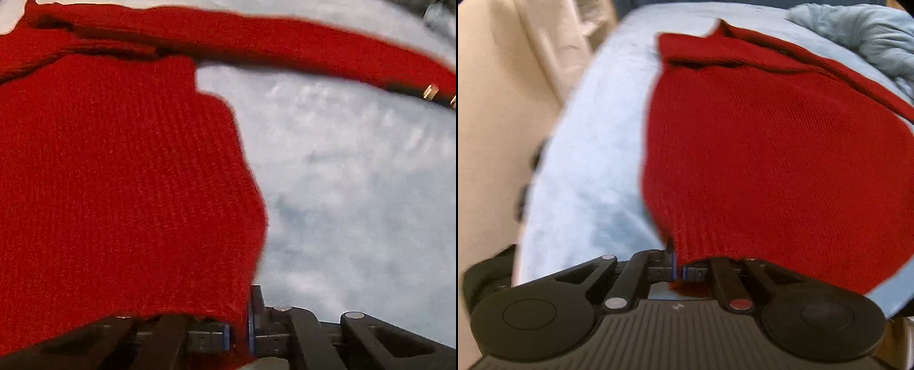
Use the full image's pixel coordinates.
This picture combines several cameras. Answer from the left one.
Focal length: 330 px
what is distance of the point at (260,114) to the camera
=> 26 centimetres
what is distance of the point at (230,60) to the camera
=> 31 centimetres
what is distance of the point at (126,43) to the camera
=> 31 centimetres
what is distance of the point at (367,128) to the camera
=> 25 centimetres
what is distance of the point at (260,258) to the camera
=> 17 centimetres
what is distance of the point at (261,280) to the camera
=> 17 centimetres
